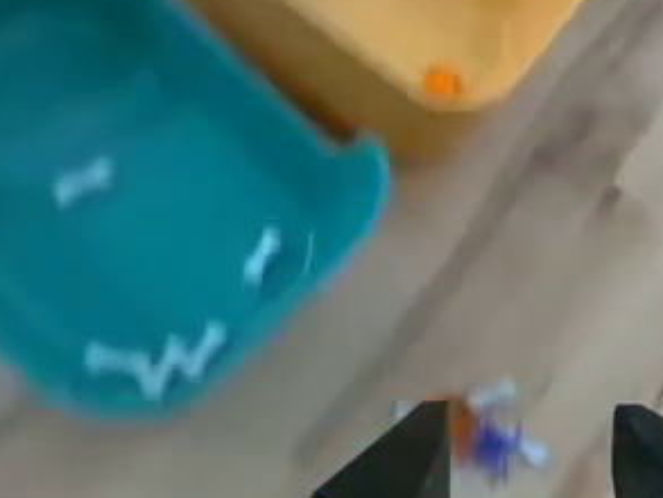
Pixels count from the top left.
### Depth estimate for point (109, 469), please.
30.4 cm.

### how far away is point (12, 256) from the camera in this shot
32.6 cm.

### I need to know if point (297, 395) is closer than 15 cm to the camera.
Nope.

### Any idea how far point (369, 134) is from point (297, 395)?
12.9 cm.

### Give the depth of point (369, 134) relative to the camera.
36.2 cm.

